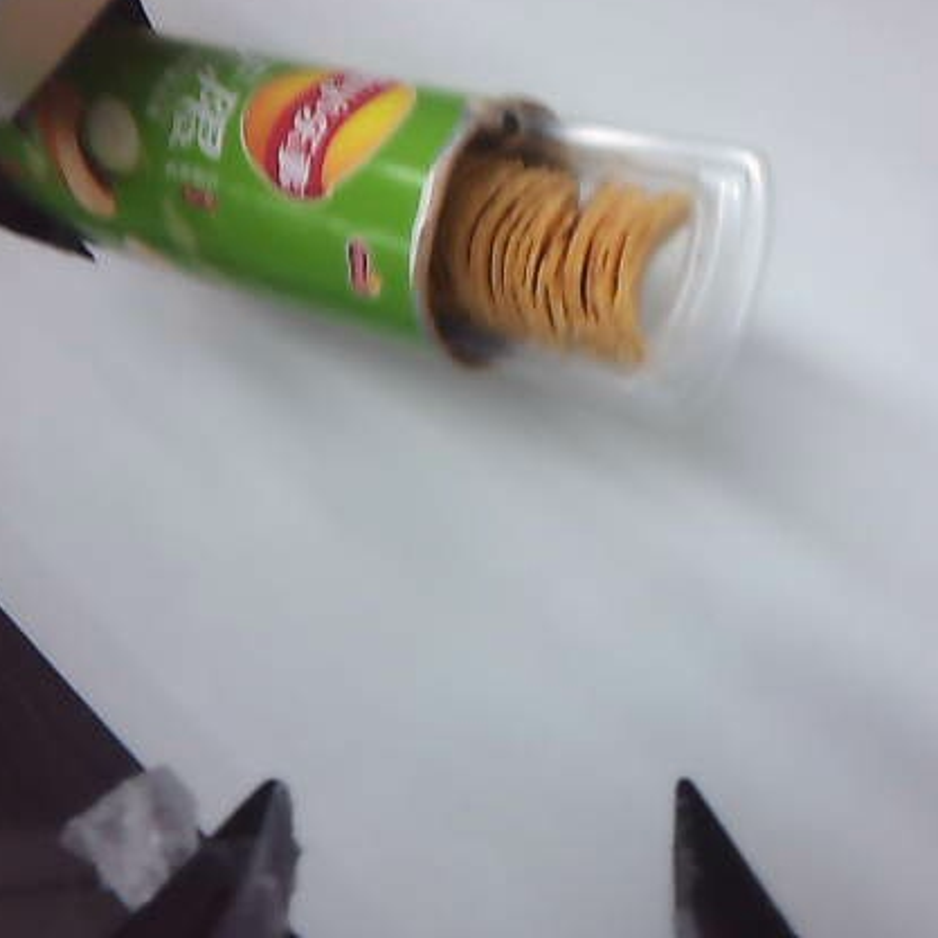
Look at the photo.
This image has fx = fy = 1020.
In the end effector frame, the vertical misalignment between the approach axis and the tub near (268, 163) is 0.5 centimetres up.
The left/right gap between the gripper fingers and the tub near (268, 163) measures 6.4 centimetres to the left.
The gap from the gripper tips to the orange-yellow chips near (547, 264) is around 13.9 centimetres.
